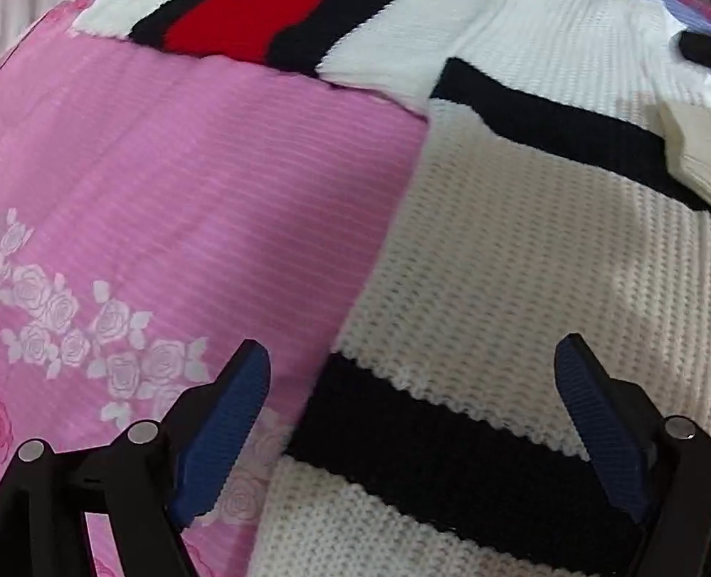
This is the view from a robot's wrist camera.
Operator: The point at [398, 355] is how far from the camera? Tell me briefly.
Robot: Somewhere near 7.0 inches.
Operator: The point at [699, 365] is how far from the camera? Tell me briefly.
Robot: Somewhere near 6.4 inches.
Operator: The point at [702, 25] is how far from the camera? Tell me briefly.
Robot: Somewhere near 11.7 inches.
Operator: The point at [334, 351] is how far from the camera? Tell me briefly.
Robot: Somewhere near 7.1 inches.
